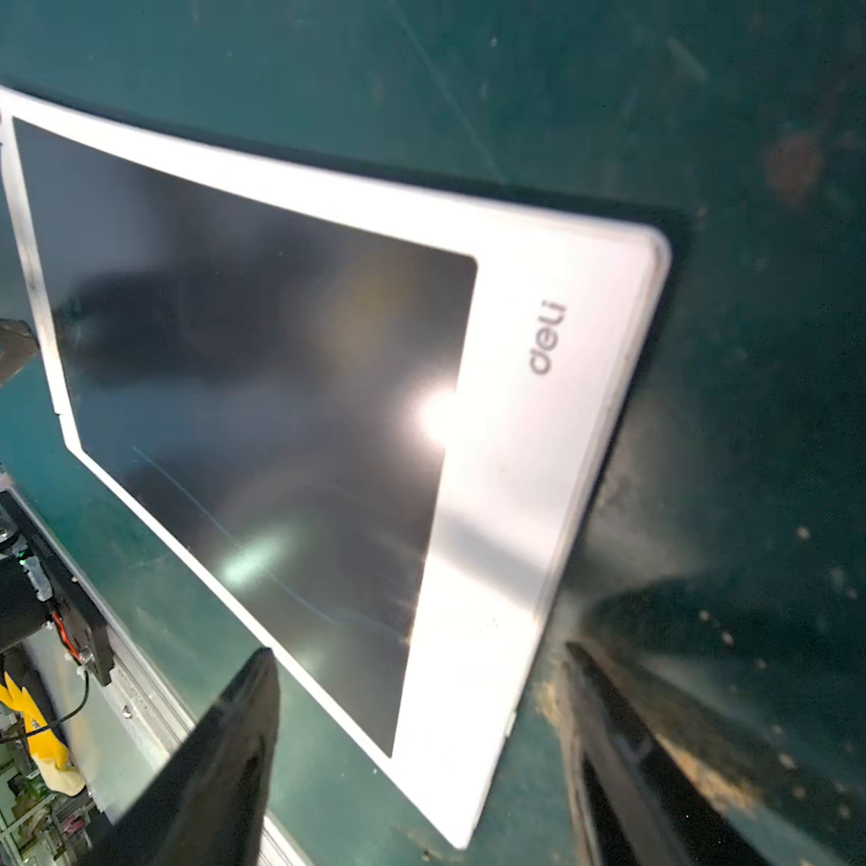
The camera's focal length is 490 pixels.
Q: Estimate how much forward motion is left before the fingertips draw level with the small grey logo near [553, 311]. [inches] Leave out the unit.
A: 0.6
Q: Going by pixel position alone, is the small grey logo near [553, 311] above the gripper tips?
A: yes
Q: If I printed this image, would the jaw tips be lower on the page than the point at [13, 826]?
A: no
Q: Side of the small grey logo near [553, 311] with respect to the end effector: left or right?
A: right
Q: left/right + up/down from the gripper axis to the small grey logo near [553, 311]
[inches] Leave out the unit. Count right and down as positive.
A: [0.9, -2.6]
